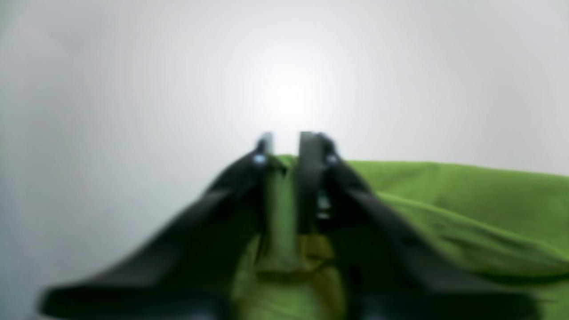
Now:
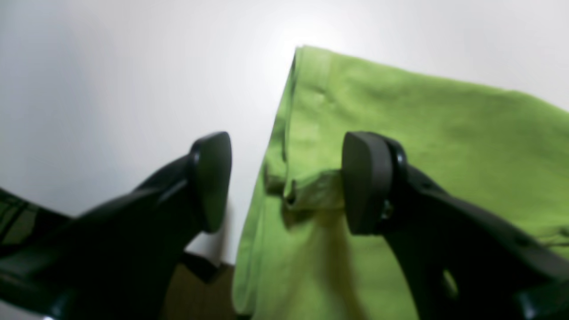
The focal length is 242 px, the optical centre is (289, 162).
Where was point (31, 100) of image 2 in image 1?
out of view
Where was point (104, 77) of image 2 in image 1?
[34, 209]
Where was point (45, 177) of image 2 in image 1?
out of view
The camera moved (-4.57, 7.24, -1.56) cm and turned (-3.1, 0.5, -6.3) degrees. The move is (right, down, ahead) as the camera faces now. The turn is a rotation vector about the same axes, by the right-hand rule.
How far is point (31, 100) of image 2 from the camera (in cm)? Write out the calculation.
In image 1: out of view, so can't triangulate
Depth ≈ 18.9 cm
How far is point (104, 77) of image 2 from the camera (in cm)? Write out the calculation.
In image 1: (34, 209)
Lens distortion: too large to triangulate
Depth ≈ 19.0 cm
